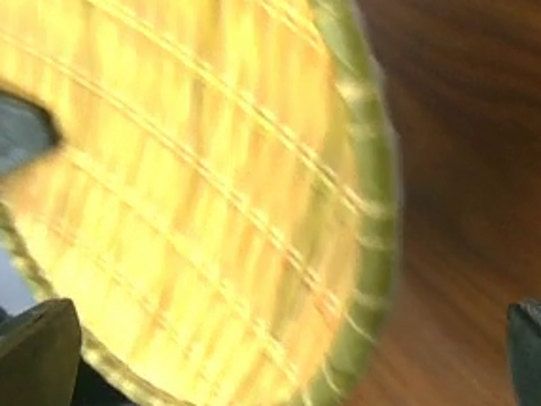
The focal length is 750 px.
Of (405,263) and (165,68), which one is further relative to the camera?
(405,263)

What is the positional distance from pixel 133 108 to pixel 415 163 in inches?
4.03

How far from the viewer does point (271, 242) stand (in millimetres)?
171

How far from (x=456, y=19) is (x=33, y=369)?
0.17m

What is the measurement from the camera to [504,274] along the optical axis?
227mm

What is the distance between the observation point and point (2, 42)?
0.738ft

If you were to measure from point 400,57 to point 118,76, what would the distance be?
102 millimetres

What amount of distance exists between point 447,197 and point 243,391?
0.321 ft

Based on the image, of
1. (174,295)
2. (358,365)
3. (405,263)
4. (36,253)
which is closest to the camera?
(358,365)

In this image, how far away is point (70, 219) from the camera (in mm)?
231

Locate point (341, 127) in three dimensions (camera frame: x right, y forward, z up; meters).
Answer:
(0.013, 0.138, 0.014)

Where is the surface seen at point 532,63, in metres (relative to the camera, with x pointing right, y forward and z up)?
(0.073, 0.207, 0.039)

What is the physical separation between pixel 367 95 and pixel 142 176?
9.3 cm

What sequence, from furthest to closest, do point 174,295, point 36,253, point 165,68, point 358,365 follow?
point 36,253, point 174,295, point 165,68, point 358,365

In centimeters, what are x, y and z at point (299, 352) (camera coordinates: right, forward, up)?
(0.7, 17.0, -3.4)

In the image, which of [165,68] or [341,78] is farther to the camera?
[165,68]

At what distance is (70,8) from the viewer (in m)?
0.20

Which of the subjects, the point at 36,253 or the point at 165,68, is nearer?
the point at 165,68

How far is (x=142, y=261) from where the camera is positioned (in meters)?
0.21

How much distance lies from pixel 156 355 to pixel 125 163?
0.06 m

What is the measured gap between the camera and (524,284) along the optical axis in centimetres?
22.0

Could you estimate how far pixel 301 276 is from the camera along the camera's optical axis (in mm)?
165

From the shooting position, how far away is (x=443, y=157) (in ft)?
0.80
